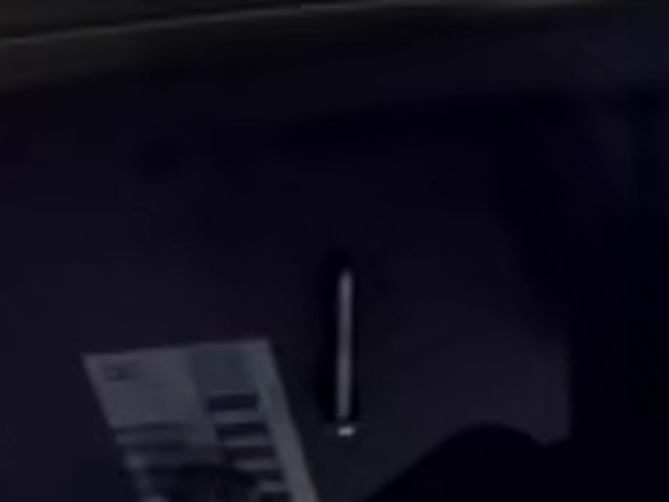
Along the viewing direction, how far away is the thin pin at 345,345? About 184 millimetres
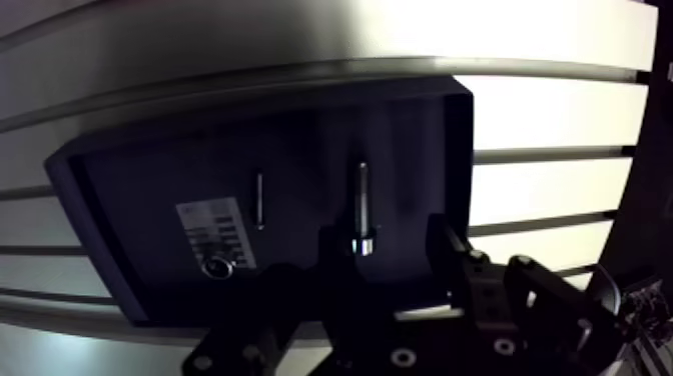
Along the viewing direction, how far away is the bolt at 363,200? About 191 millimetres
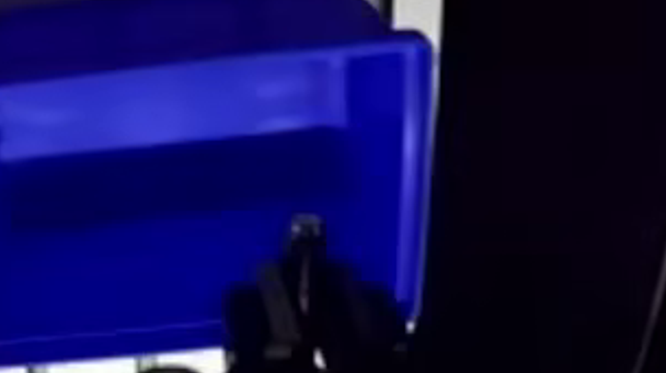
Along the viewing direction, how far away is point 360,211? About 318 millimetres
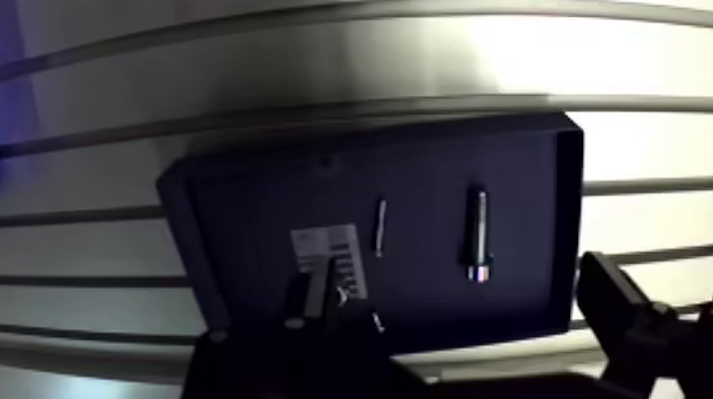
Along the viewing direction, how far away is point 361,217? About 269 millimetres
